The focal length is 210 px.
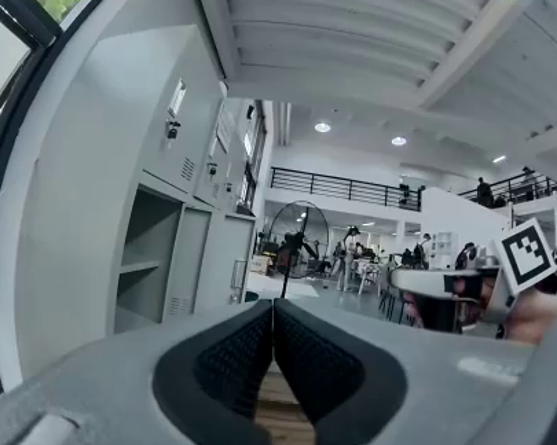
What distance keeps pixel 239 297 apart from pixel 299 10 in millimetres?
1871

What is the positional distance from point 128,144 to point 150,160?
2.45 inches

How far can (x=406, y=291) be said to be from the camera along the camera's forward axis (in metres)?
0.242

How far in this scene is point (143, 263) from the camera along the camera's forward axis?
0.568 meters

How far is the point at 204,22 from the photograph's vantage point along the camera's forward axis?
1067mm

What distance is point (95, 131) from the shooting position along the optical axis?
0.391 metres

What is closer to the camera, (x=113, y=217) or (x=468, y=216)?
(x=113, y=217)

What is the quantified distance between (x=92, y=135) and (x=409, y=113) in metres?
2.329

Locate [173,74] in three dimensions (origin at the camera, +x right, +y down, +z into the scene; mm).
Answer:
(-269, -370, 414)

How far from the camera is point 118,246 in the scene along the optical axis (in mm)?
379

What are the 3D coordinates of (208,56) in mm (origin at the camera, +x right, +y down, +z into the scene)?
(-238, -549, 543)

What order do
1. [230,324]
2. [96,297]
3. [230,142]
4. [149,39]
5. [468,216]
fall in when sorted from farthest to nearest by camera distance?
[468,216], [230,142], [149,39], [96,297], [230,324]

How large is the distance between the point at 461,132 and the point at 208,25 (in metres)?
2.673

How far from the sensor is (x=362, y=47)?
1.295 m

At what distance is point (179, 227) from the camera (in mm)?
647

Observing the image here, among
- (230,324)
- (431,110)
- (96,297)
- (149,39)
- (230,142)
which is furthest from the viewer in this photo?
(431,110)

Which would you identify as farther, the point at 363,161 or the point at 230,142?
the point at 363,161

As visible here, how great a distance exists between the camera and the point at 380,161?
5137 millimetres

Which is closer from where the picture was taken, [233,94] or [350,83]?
[350,83]

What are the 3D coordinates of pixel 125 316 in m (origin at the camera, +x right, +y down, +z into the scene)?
(-0.547, 0.356, 0.631)

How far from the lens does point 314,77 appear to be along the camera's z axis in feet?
5.471

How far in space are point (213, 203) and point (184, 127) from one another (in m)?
0.426

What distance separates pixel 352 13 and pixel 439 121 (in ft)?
4.474
